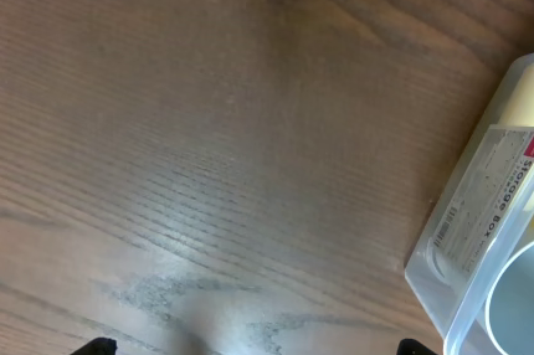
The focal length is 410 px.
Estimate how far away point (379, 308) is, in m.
0.297
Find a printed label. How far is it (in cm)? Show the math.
Location: (512, 144)
Endpoints: (448, 259), (520, 128)
Size in pixels = sqrt((520 - 448)**2 + (259 - 128)**2) = 149 px
Physical size ~ 7.7 cm
Depth = focal length * physical size / size in pixels = 410 * 7.7 / 149 = 21.2 cm
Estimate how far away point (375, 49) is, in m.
0.247
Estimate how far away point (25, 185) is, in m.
0.274
